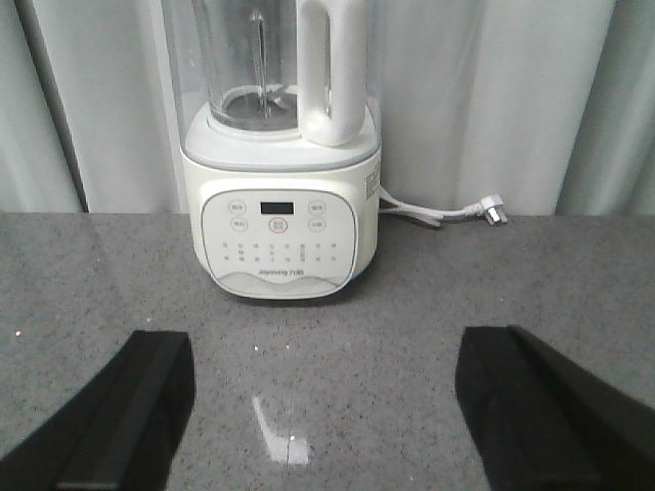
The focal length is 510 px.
Answer this for the image: pixel <326, 26> closer to the camera than pixel <450, 216>? (yes/no) -> yes
What distance is pixel <227, 444> from the camera at, in millimetres? Roughly is fine. Reply in plain English. -> The camera depth at pixel <227, 444> is 415 millimetres.
Can you tell how far pixel <191, 431> is from the camera, in millimetres? Roughly is fine. Reply in plain English. -> As far as I can tell, pixel <191, 431> is 423 millimetres from the camera.
Pixel <27, 448> or pixel <385, 215>: which one is farther away from the camera? Reply in plain English. -> Between pixel <27, 448> and pixel <385, 215>, the object deeper in the scene is pixel <385, 215>.
What's the z-distance of pixel <539, 221> from the camera, in millimetres? Roughly is fine. Reply in plain English. -> Seen from the camera, pixel <539, 221> lies at a depth of 677 millimetres.
In the actual world, pixel <191, 431> is how far from pixel <227, 444>, in millimetres? Roughly is fine. Reply in plain English. -> From pixel <191, 431> to pixel <227, 444> it is 33 millimetres.
Using depth, how far is pixel <450, 216> from pixel <385, 215>, in millimetres? Roughly is fine. Reply in plain English. -> Straight-line distance, pixel <450, 216> to pixel <385, 215>: 87 millimetres.
